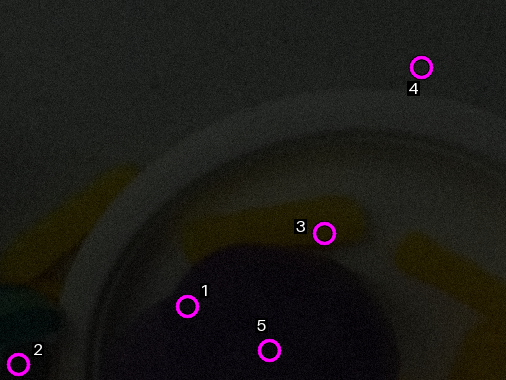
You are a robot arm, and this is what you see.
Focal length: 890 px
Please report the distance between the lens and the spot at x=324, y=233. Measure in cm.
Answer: 27.0 cm
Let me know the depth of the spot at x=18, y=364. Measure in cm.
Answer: 13.8 cm
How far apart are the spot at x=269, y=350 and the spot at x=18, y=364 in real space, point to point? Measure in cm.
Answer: 10.2 cm
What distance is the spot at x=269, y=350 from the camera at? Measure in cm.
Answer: 23.0 cm
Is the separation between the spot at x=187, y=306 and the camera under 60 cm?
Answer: yes
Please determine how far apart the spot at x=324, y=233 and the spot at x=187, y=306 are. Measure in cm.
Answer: 5.2 cm
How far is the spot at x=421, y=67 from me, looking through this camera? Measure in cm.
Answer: 26.8 cm
